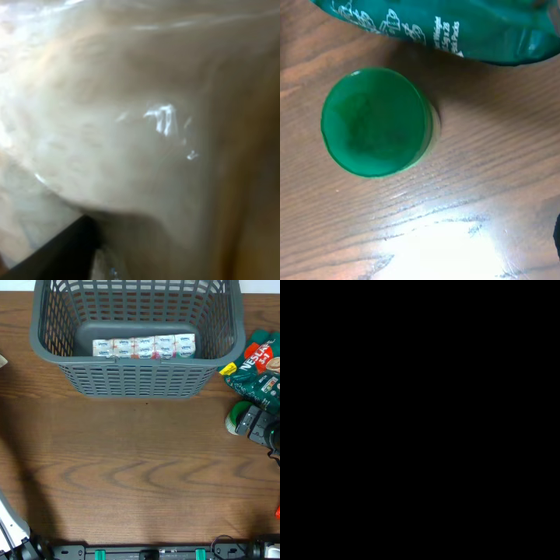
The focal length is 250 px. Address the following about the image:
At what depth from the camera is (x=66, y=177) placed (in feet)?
0.29

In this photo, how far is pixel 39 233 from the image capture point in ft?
0.29

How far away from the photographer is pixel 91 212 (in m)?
0.09

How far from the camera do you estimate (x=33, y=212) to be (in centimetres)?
8.8

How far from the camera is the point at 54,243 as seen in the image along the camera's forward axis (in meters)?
0.07

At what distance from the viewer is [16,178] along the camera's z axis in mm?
87

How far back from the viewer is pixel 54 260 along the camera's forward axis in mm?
64

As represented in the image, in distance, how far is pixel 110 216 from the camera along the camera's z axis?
0.09m
